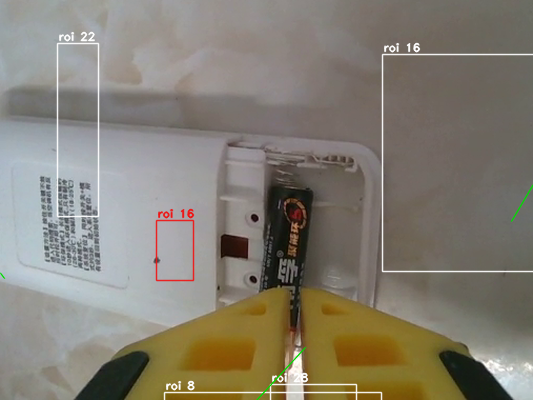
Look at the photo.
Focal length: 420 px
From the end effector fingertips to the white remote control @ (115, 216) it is 53 millimeters.
